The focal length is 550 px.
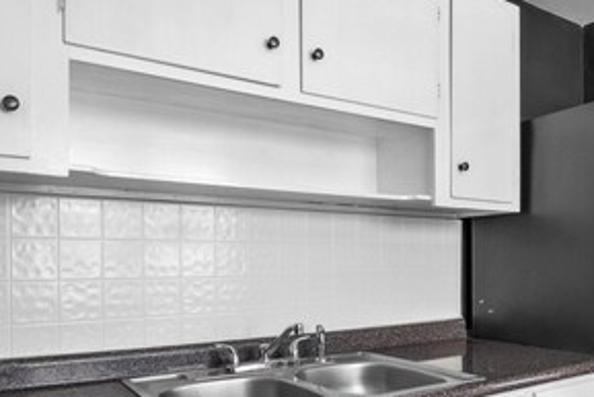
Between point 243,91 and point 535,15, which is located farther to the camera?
point 535,15

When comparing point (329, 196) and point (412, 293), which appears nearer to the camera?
point (329, 196)

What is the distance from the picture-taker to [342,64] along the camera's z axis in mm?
1662

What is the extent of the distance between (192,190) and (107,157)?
261 mm

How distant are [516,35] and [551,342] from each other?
115 centimetres

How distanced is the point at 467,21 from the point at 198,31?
1.02 meters

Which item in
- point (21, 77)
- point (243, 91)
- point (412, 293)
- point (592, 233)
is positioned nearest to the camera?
point (21, 77)

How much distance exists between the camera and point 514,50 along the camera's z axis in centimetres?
212

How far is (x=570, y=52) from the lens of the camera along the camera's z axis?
2896mm

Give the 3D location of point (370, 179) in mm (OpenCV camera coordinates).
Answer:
(280, -58, 2073)

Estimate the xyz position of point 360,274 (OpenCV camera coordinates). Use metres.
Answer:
(0.25, 0.30, 2.07)

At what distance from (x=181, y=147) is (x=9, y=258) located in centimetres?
58

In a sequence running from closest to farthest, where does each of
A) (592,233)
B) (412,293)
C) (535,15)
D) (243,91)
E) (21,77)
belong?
(21,77), (243,91), (592,233), (412,293), (535,15)

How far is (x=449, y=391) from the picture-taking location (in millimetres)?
1341

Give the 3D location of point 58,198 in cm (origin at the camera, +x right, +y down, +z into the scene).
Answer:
(-65, 1, 152)

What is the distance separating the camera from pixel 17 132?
3.95ft

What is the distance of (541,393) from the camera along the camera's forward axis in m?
1.55

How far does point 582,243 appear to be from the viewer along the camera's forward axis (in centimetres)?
187

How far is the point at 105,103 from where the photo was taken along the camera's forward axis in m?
1.61

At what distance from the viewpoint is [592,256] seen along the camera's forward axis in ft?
6.00

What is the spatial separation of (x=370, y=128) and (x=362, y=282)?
0.58 m

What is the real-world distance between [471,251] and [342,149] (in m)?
0.79

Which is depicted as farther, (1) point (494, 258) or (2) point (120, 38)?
(1) point (494, 258)
